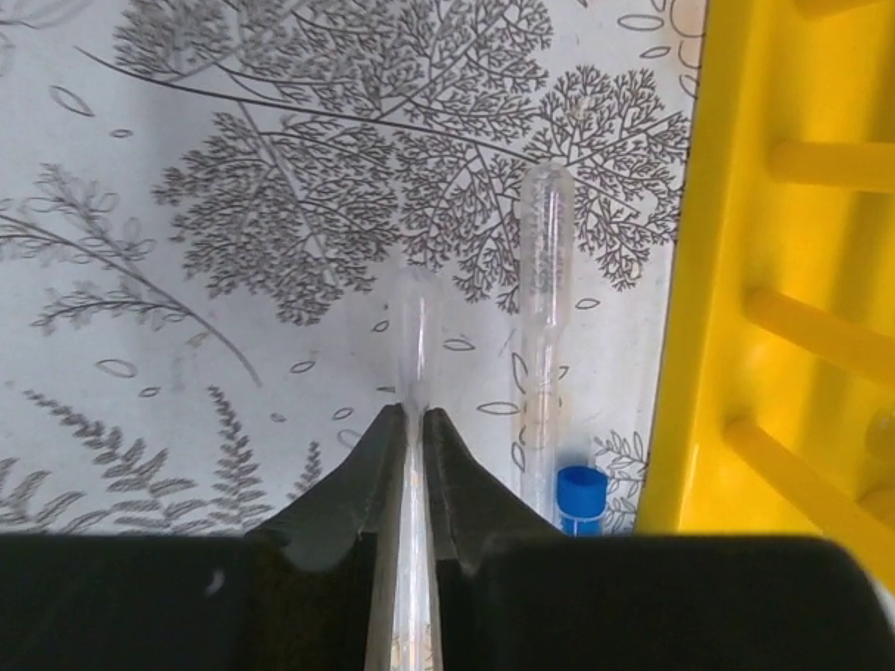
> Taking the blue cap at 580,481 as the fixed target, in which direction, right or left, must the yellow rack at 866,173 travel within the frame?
left
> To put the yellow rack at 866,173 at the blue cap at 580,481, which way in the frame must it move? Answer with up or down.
down
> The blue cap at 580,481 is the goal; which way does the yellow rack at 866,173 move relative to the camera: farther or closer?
farther
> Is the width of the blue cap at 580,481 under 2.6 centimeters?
Yes.
